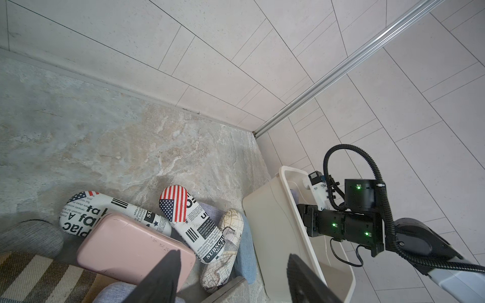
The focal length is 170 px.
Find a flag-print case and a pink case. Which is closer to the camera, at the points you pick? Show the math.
Flag-print case: pixel (183, 209), depth ≈ 32.4 cm
Pink case: pixel (131, 244), depth ≈ 24.4 cm
Compare the depths: 24.4 < 32.4
Answer: pink case
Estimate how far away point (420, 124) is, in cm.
50.2
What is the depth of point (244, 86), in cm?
57.7
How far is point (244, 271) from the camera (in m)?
0.382
